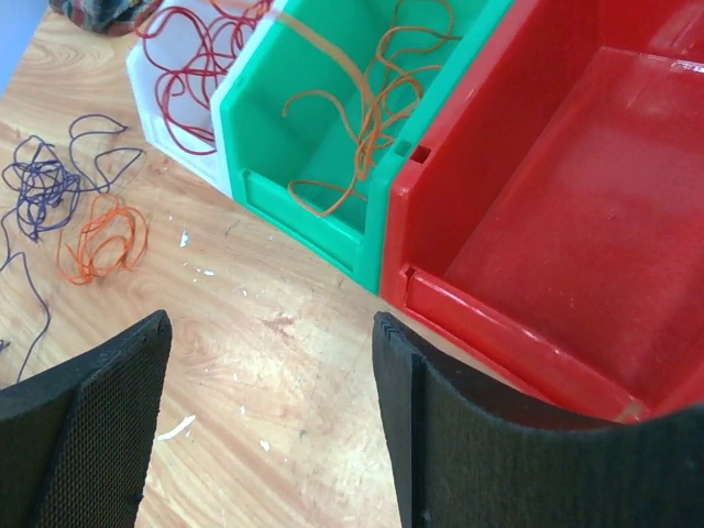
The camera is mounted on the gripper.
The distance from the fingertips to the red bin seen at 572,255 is 0.153 meters.
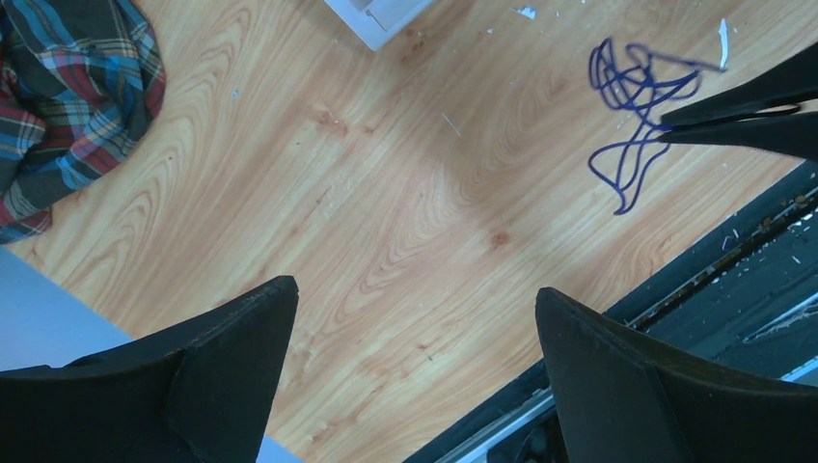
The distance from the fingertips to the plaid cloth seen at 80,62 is 0.330 meters.
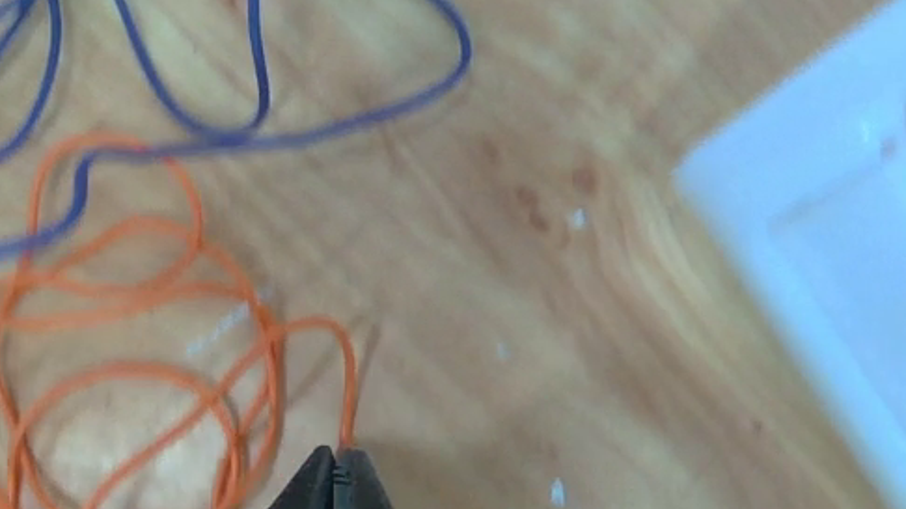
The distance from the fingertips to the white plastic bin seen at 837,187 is 0.091 meters.
